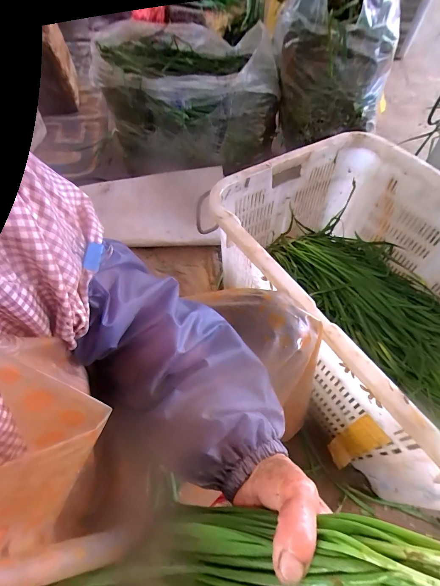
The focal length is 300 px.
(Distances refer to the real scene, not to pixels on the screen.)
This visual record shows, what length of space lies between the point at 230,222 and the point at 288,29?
2.049ft

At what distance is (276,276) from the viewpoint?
47.3 centimetres

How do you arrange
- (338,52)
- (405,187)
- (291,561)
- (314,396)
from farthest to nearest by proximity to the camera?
(338,52), (405,187), (314,396), (291,561)

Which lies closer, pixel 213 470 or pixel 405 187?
pixel 213 470

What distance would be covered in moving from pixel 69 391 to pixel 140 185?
3.047 ft

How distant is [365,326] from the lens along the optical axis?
0.688m

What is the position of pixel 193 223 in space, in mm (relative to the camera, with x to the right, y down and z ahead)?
(-79, -204, 894)

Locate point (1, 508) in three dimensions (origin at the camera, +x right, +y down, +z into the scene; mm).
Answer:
(-132, 131, 183)

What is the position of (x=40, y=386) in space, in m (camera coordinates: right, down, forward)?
(-0.107, 0.056, 0.180)

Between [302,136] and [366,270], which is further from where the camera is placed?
[302,136]

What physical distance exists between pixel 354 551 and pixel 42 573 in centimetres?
18.1

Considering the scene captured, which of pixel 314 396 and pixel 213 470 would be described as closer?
pixel 213 470

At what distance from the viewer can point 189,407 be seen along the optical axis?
258 millimetres

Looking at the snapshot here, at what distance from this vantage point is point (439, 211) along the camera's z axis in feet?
2.170

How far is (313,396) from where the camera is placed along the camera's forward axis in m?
0.602

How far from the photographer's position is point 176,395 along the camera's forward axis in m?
0.264

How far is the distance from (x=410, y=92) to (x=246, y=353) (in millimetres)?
1844

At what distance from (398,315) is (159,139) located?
0.850m

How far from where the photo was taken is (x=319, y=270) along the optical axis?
2.492 ft

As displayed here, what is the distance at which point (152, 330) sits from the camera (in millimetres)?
291

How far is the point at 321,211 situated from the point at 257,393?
0.701 meters

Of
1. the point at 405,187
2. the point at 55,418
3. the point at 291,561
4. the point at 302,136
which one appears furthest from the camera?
the point at 302,136

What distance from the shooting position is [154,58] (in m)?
0.893
